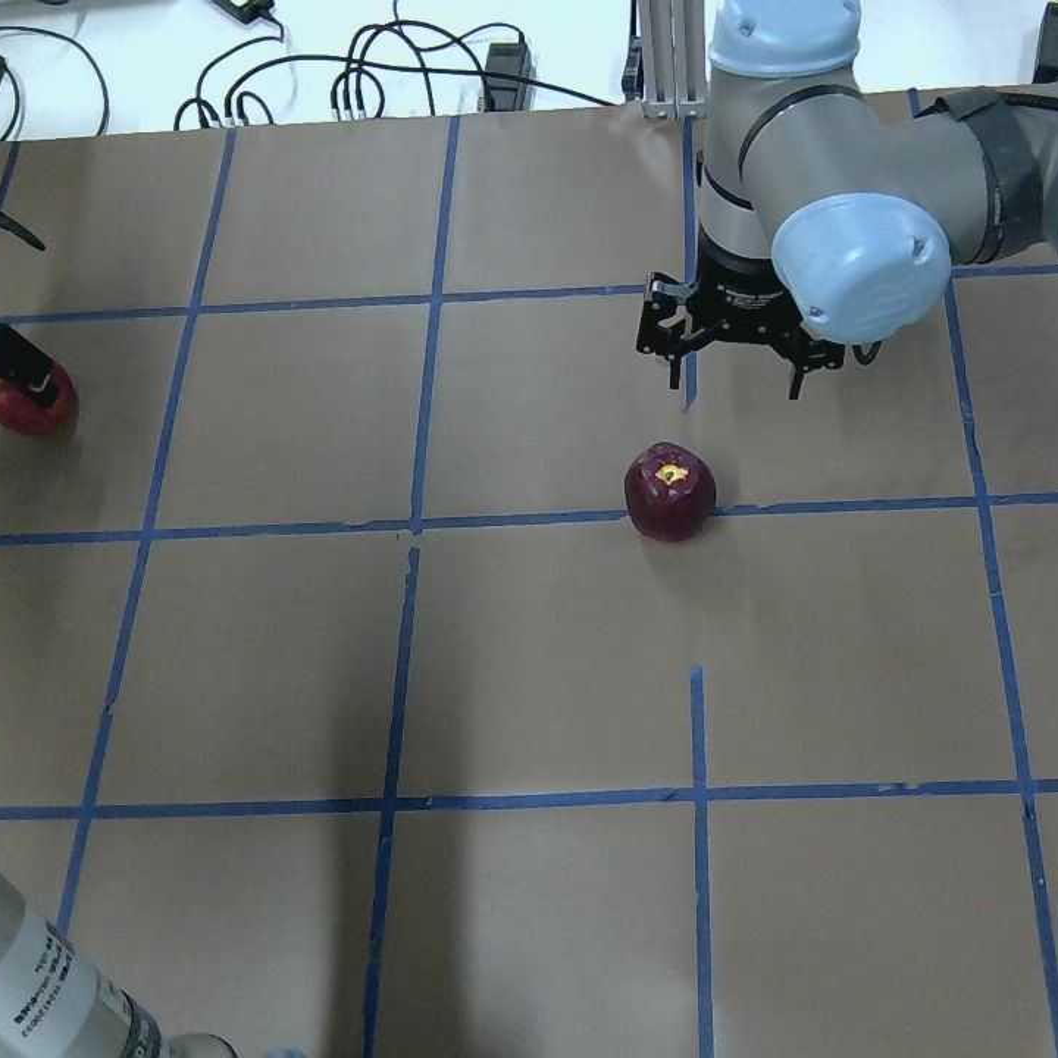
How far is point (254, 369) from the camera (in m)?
0.975
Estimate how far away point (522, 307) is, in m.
0.987
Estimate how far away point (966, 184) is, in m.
0.479
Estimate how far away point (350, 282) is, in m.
1.004
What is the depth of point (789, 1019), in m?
0.716
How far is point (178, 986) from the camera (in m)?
0.747
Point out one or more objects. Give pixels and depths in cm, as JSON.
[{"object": "aluminium frame post", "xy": [673, 33], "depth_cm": 97.4}]
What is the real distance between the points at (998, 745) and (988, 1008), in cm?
18.7
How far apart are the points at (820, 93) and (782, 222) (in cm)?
7.1
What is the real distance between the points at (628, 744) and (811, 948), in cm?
20.0
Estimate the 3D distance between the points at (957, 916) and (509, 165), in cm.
81.5
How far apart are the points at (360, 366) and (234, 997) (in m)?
0.540
